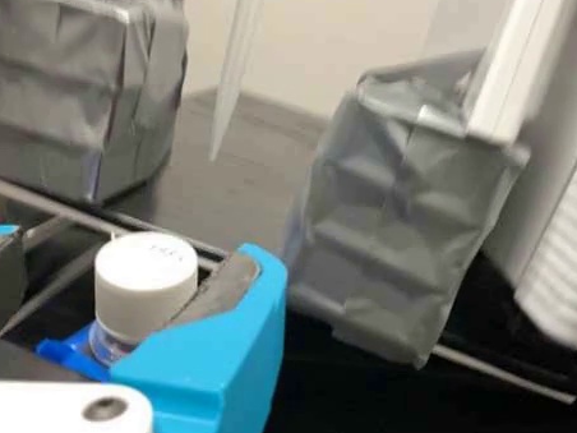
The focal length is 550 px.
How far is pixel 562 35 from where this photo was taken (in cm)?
28.9

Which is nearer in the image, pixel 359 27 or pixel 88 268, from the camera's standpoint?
pixel 88 268

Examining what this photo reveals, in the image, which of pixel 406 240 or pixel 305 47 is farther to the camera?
pixel 305 47

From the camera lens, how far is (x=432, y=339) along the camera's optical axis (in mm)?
276

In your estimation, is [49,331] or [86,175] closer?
[86,175]

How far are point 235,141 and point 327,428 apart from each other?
279 mm

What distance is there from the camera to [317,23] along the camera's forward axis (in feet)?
2.557

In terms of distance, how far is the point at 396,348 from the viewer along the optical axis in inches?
11.15

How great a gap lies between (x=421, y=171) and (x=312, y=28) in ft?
1.928

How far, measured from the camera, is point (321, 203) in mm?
266

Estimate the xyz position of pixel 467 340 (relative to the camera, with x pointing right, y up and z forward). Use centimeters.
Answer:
(9.8, -6.8, 30.8)

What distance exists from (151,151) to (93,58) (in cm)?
8.6

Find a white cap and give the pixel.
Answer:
(146, 273)

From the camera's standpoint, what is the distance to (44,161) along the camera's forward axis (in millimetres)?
318

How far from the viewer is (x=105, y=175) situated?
1.059ft

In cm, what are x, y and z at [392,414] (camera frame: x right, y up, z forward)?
(9.3, -17.8, 50.7)

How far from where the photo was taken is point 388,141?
248 mm

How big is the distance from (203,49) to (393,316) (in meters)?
0.650
